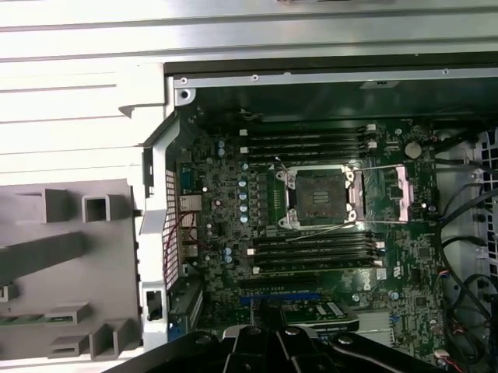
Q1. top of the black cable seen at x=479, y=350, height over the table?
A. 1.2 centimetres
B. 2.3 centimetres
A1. B

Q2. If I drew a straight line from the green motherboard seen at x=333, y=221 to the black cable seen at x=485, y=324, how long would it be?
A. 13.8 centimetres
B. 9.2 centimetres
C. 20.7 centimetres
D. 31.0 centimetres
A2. C

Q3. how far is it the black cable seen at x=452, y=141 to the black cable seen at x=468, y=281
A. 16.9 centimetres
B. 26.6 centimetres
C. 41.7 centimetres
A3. A

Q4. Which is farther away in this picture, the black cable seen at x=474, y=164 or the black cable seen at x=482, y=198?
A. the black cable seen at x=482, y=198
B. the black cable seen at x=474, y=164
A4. B

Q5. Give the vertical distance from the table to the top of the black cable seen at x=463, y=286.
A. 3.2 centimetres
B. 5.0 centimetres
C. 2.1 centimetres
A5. A

